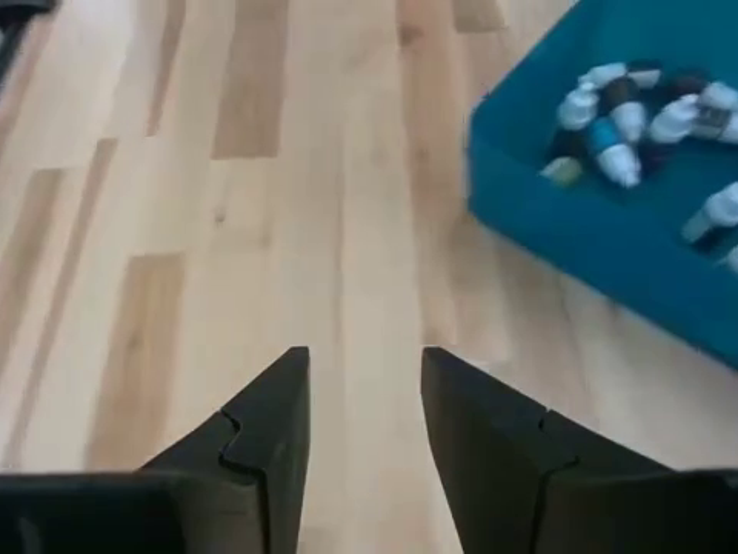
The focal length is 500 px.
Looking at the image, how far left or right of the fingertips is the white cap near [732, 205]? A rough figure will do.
20 cm to the right.
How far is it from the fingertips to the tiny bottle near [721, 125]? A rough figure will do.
Approximately 32 cm.
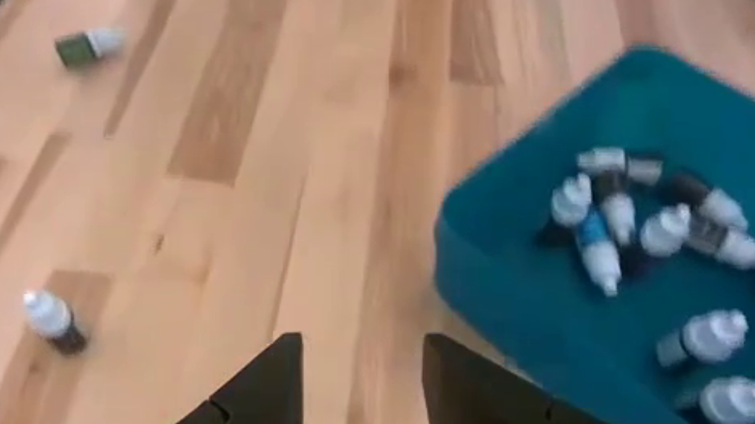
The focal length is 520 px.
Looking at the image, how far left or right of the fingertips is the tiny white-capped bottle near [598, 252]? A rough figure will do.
14 cm to the right.
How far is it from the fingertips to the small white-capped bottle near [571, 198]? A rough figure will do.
Approximately 21 cm.
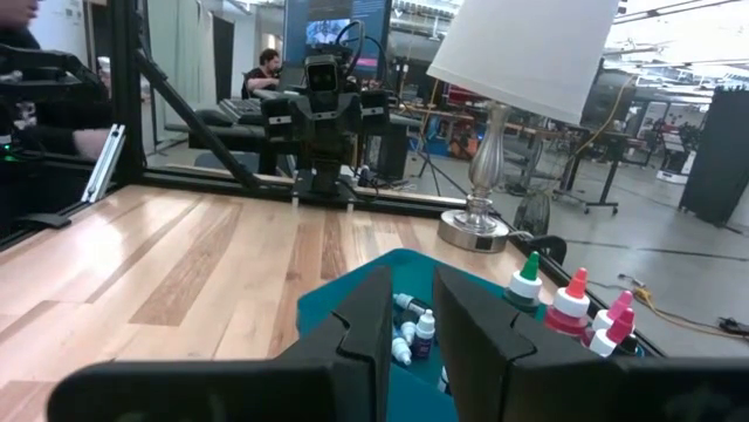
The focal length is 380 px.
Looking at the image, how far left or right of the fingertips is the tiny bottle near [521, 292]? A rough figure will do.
12 cm to the right.
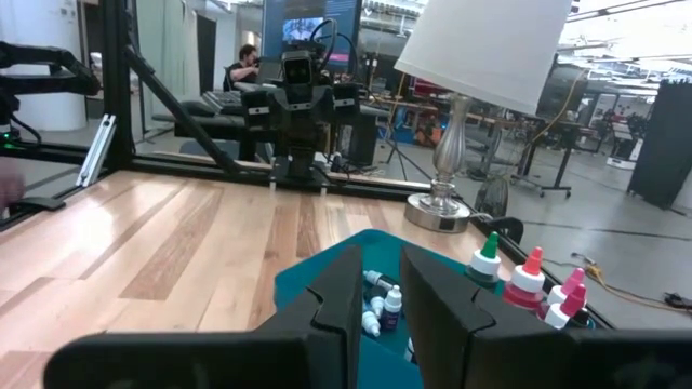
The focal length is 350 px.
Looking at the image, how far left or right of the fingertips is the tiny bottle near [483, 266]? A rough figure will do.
12 cm to the right.
